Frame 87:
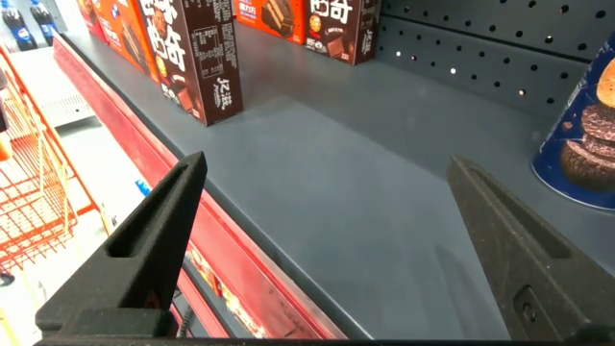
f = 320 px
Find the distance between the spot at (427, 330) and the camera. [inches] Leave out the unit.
6.5
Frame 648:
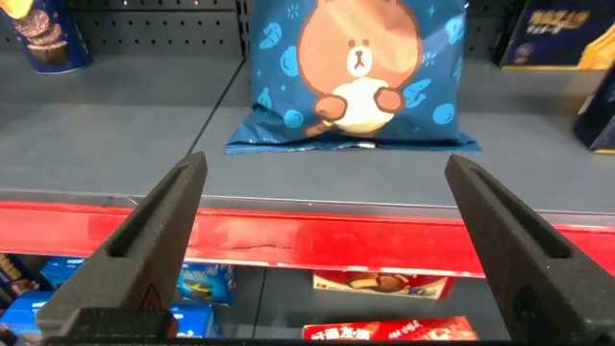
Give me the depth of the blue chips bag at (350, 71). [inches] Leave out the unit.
8.4
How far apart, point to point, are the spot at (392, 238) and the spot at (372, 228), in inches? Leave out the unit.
0.6
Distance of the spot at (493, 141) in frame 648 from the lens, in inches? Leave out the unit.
10.4
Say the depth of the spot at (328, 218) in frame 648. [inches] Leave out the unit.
8.1
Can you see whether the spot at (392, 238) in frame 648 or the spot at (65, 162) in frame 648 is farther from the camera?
spot at (65, 162) in frame 648
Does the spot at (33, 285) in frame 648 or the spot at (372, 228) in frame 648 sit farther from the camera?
spot at (33, 285) in frame 648
